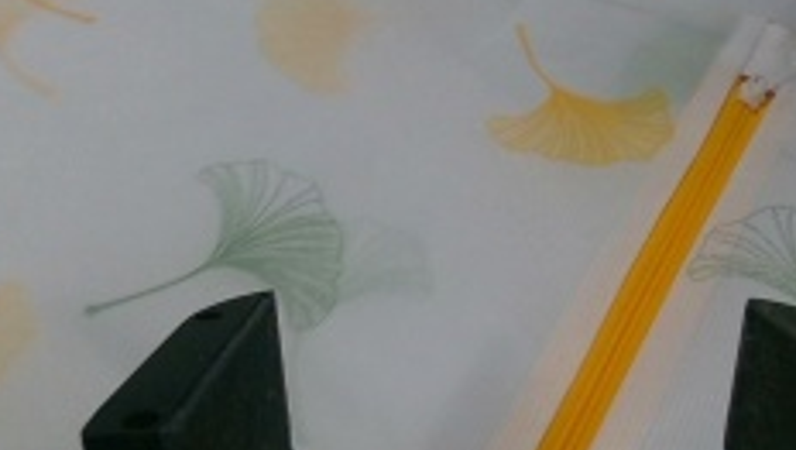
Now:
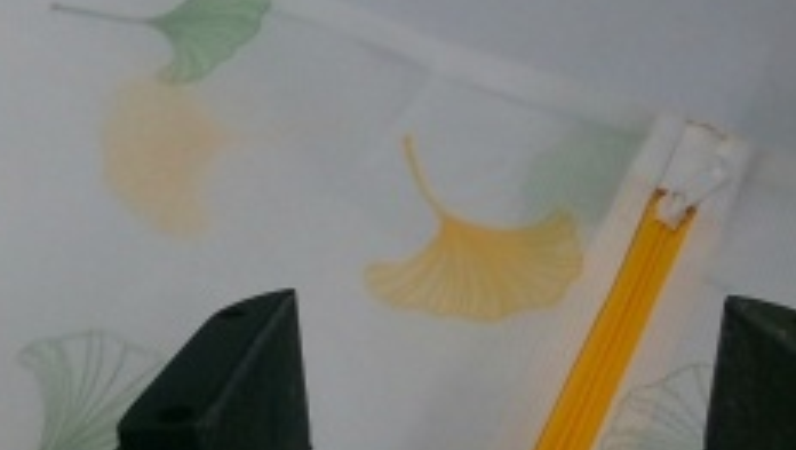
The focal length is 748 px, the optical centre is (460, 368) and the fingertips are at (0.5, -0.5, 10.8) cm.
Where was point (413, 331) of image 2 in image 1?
[528, 171]
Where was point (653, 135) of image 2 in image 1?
[737, 32]
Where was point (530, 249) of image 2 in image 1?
[627, 117]
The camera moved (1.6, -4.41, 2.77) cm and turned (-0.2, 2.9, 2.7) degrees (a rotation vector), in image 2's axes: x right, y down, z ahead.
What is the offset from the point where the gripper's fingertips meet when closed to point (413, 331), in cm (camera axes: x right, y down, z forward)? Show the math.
Same point in image 1: (528, 171)
Lens distortion: small
With the camera's turn undone = (528, 171) rotated by (0.2, -2.9, -2.7) degrees = (481, 167)
Disparity in y = 167 - 331 = -164 px
Pixels from centre = 167 - 368 = -201 px
Depth = (focal length * move down - pixels from centre * move ahead) / disparity = (748 * (-4.41) - (-201) * 2.77) / (-164) = (-3298.68 - (-556.77)) / (-164) = -2741.91 / (-164) = 16.7 cm
Right of the camera = (x - centre x) * depth / focal length = (413 - 460) * 16.7 / 748 = -1.0 cm
Down from the camera = (y - centre y) * depth / focal length = (331 - 368) * 16.7 / 748 = -0.8 cm
Offset = (right, down, depth) - fingertips = (-1.0, -0.8, 16.7) - (0.5, -0.5, 10.8) = (-1.5, -0.3, 5.9) cm
Between the fingers? no
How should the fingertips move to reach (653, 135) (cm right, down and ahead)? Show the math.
Same point in image 1: (737, 32)
Lens distortion: small
With the camera's turn undone = (737, 32) rotated by (0.2, -2.9, -2.7) degrees = (679, 23)
Disparity in y = 23 - 135 = -112 px
Pixels from centre = 23 - 368 = -345 px
Depth = (focal length * move down - pixels from centre * move ahead) / disparity = (748 * (-4.41) - (-345) * 2.77) / (-112) = (-3298.68 - (-955.65)) / (-112) = -2343.03 / (-112) = 20.9 cm
Right of the camera = (x - centre x) * depth / focal length = (653 - 460) * 20.9 / 748 = 5.4 cm
Down from the camera = (y - centre y) * depth / focal length = (135 - 368) * 20.9 / 748 = -6.5 cm
Offset = (right, down, depth) - fingertips = (5.4, -6.5, 20.9) - (0.5, -0.5, 10.8) = (4.9, -6.0, 10.1) cm
Between the fingers? no
